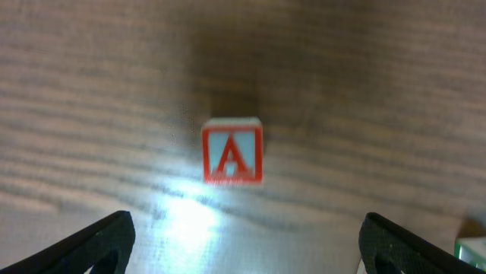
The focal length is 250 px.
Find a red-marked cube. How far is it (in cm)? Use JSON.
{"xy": [231, 134], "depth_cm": 11.9}
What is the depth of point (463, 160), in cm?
15.5
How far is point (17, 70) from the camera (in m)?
0.14
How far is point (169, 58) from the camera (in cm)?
14.3
